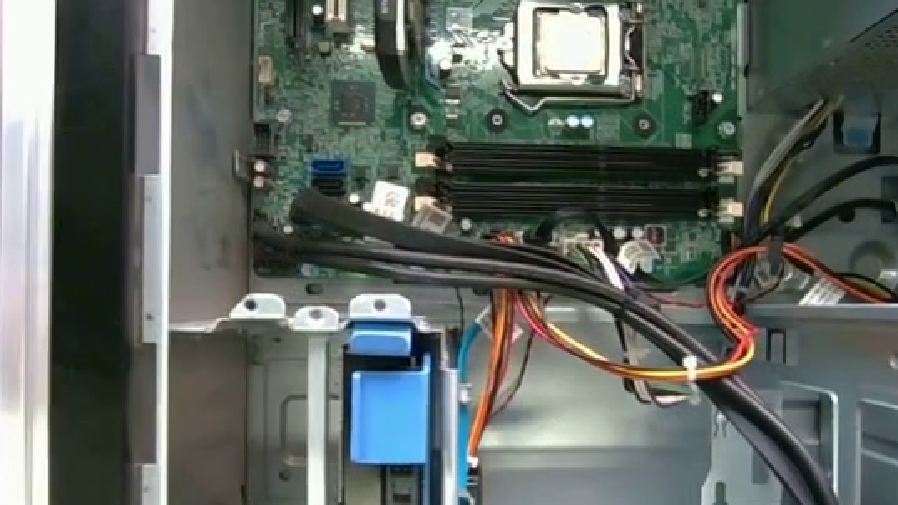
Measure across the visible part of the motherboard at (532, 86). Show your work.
Real size ≈ 24.5 cm
Opposite edges: (254, 84), (737, 89)
Apparent size = √((737 - 254)² + (89 - 84)²) = 483 px
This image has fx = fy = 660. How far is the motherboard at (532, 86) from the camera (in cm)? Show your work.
Distance from the camera = focal length · real size / apparent size = 660 · 24.5 / 483 = 33.5 cm
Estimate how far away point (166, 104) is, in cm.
17.5
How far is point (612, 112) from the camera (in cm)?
33.7
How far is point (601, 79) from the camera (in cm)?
33.1
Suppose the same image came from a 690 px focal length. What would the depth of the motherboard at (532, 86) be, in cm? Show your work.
Distance from the camera = focal length · real size / apparent size = 690 · 24.5 / 483 = 35.0 cm
